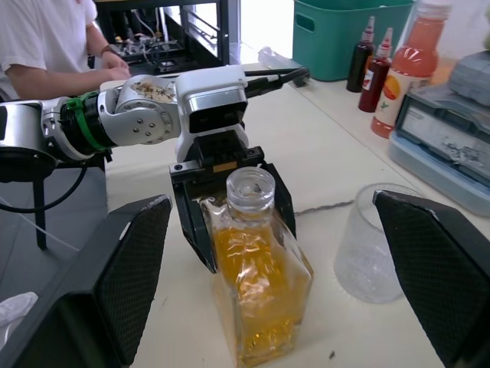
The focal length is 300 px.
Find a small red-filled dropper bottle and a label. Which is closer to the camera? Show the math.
Small red-filled dropper bottle: at (377, 73), depth ~ 52.2 cm
Label: at (399, 83), depth ~ 45.0 cm
Comparison: 45.0 < 52.2
Answer: label
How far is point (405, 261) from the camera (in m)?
0.084
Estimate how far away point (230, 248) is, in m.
0.177
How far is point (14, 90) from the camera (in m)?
0.866
